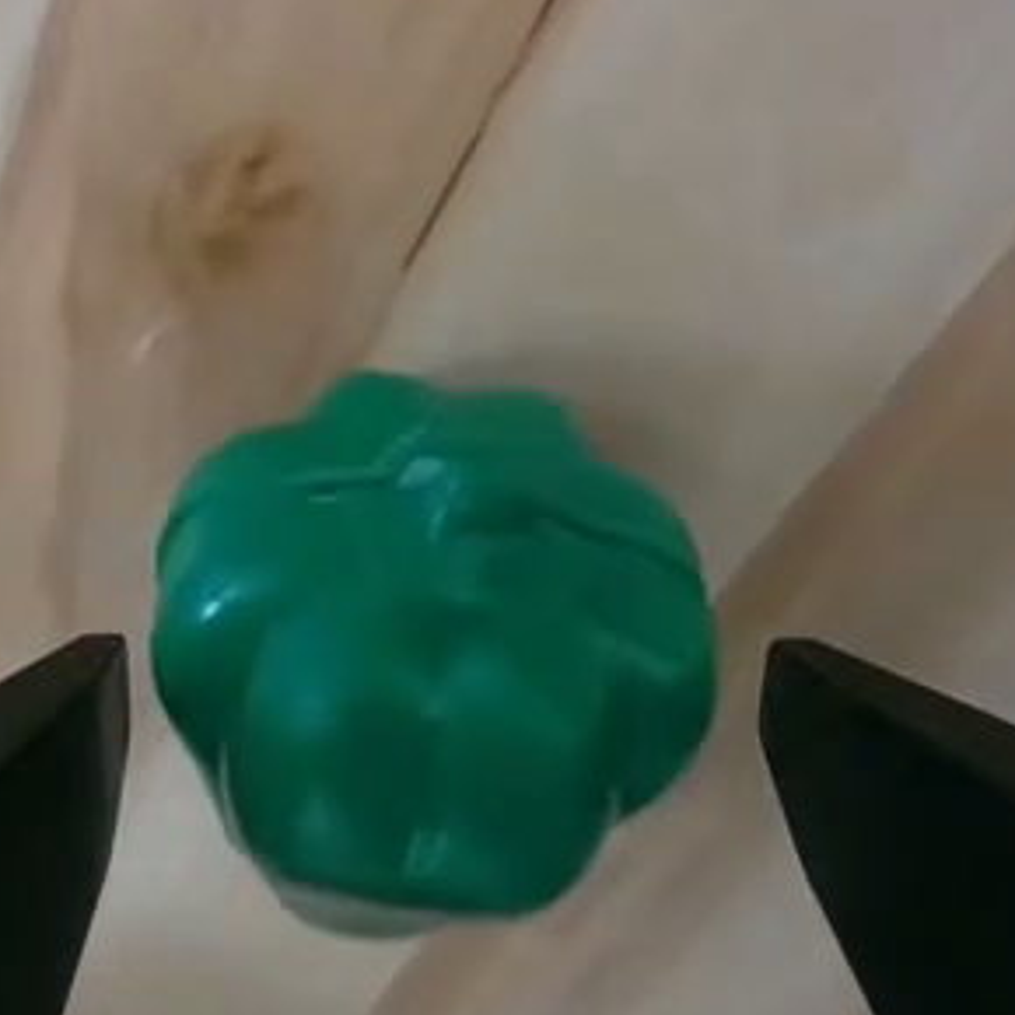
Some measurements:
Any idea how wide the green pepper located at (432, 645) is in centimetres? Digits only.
5.1
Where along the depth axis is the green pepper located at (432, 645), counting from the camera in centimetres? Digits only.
9.5
